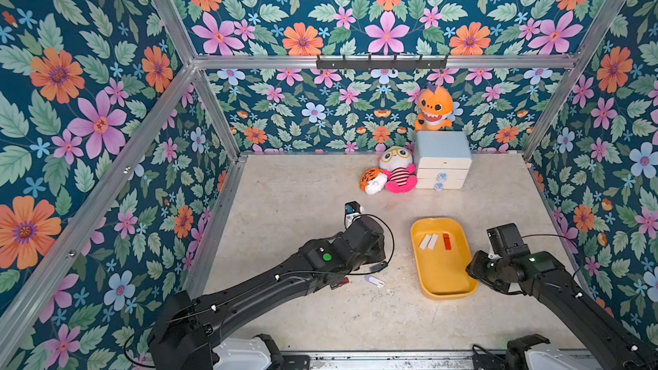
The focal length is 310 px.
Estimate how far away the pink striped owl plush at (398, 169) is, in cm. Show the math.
Edges: (393, 145), (403, 193)
Physical size ~ 18.5 cm
Apparent size = sqrt((403 - 393)**2 + (193 - 145)**2) = 49 px
Distance from the camera = focal length * physical size / apparent size = 310 * 18.5 / 49 = 117.0 cm
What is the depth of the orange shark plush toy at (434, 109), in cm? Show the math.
Edges: (418, 109), (451, 109)
Physical size ~ 10.6 cm
Apparent size = 451 - 418 = 33 px
Distance from the camera = focal length * physical size / apparent size = 310 * 10.6 / 33 = 99.6 cm
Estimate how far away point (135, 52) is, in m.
0.75
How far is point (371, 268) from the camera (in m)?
0.92
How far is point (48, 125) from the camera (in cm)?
55.1
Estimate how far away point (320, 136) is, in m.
1.21
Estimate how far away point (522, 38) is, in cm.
91.7
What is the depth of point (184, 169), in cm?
96.3
